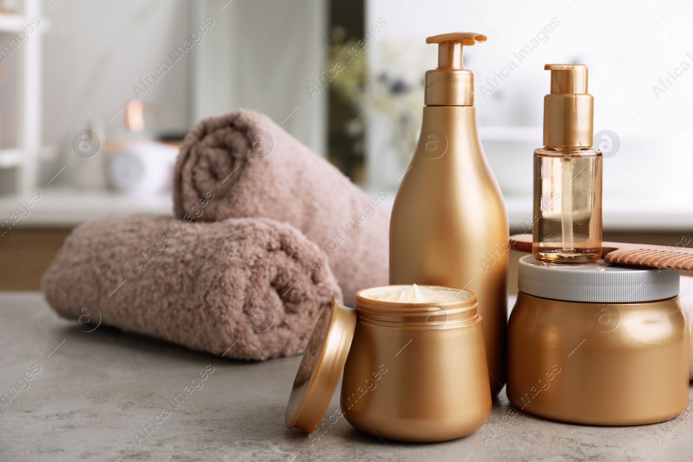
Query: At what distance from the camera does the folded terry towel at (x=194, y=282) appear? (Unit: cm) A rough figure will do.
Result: 71
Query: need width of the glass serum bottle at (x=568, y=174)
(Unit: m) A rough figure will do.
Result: 0.04
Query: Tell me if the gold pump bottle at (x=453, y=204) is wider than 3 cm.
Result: yes
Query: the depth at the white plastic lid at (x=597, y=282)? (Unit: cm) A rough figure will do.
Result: 57
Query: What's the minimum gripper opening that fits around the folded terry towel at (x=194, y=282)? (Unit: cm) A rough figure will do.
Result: 10
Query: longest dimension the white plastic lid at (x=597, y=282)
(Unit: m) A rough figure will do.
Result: 0.09
